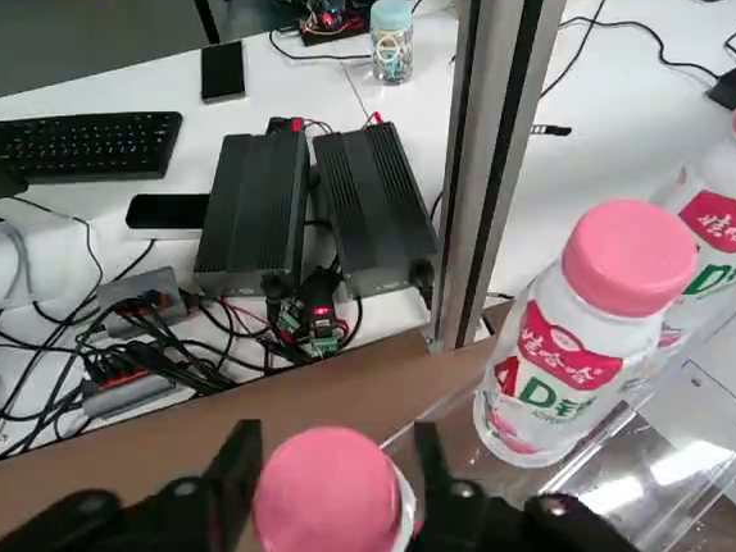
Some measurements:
Comparing how far the spot at x=108, y=445 and the spot at x=231, y=4 are from the camera, the nearer is the spot at x=108, y=445.
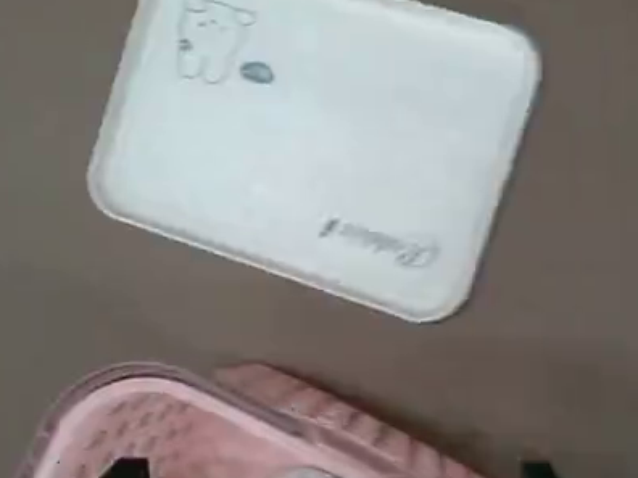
Comparing how far the spot at x=134, y=404 and the spot at x=493, y=358 are from the camera, the nearer is the spot at x=134, y=404.
